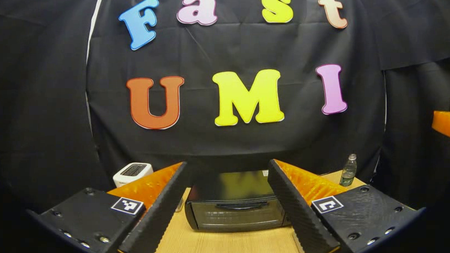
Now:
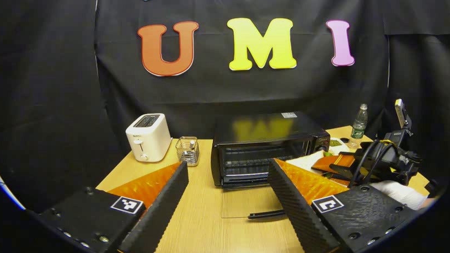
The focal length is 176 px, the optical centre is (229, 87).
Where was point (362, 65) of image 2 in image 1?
[355, 109]
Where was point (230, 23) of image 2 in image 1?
[215, 78]
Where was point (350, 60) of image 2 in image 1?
[342, 107]
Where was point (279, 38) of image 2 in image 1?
[266, 91]
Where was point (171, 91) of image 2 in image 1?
[158, 143]
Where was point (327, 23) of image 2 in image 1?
[317, 69]
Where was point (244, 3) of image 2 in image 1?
[229, 55]
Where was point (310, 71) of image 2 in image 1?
[299, 122]
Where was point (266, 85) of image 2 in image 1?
[252, 139]
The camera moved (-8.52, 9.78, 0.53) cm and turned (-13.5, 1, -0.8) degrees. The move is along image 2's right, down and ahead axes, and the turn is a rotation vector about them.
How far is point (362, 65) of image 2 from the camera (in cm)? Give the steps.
Match in image 1: (355, 109)
Lens distortion: too large to triangulate
Depth ~ 79.7 cm
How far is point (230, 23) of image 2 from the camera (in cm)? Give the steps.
Match in image 1: (215, 78)
Lens distortion: too large to triangulate
Depth ~ 81.1 cm
